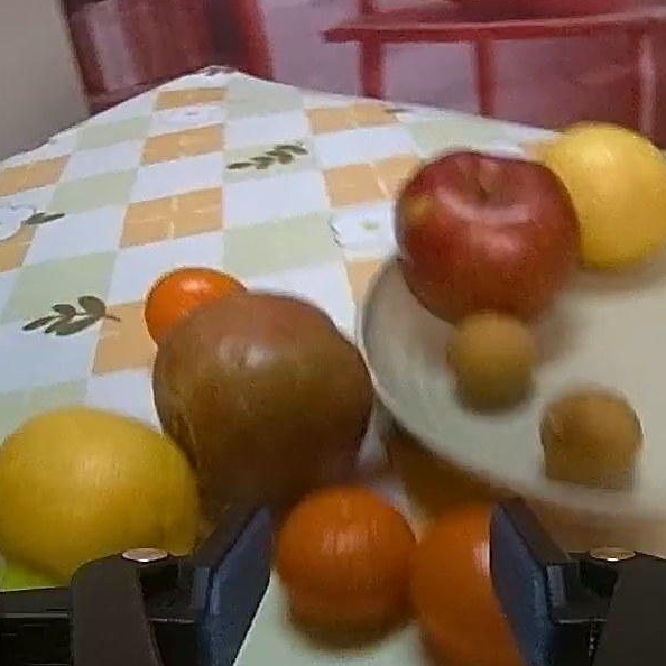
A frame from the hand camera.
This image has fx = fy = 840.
Q1. In a left-right mirrored copy of the photo, which side of the lemon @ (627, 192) is the red apple on, left or right?
A1. right

Q2. If this photo were printed on clear film and viewed from the front, would the small round orange tangerine @ (347, 542) be on the left or right of the lemon?
A2. left

Q3. If my eyes are on the red apple and I'm where the camera is, should I glance left or right to spot the small round orange tangerine @ (347, 542)?
A3. left

Q4. Is the claim 'the lemon is nearer the camera than the small round orange tangerine @ (347, 542)' false?
A4. yes

Q5. Would the lemon lead if the lemon and the small round orange tangerine @ (347, 542) got reeled in toward the camera together?
A5. no

